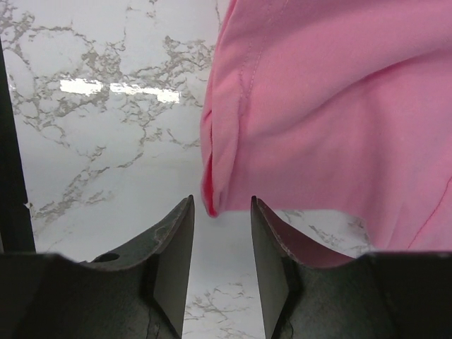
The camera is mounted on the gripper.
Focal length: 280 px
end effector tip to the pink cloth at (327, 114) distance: 3.0 in
